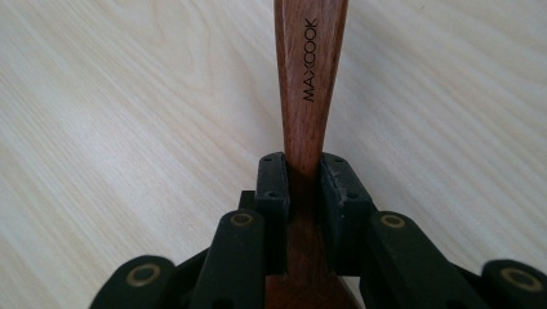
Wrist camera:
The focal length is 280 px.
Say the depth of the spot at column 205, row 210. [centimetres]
13.9
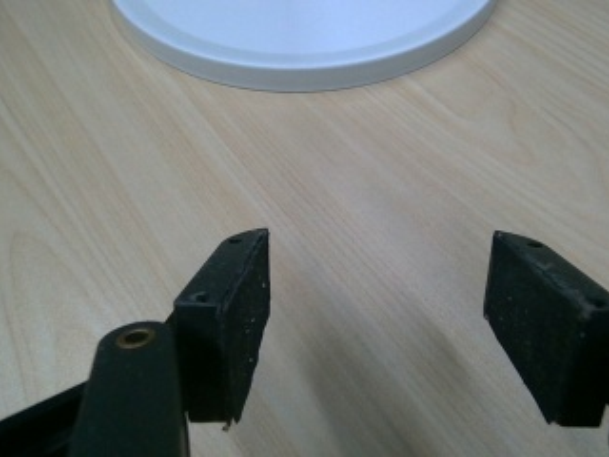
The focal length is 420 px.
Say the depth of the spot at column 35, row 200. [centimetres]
16.0
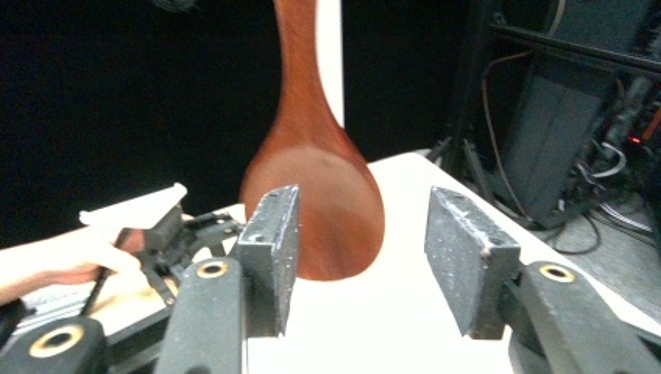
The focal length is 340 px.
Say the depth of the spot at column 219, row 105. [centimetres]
100.5
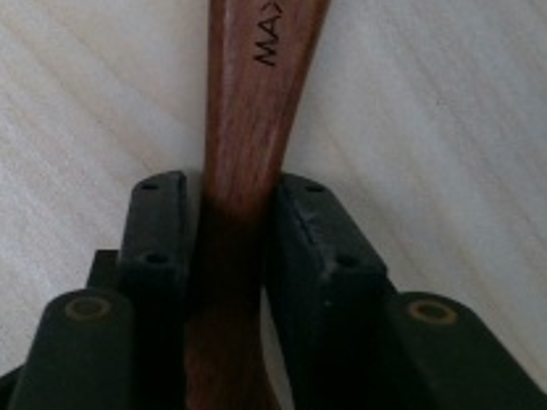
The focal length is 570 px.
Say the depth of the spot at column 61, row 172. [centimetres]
10.4
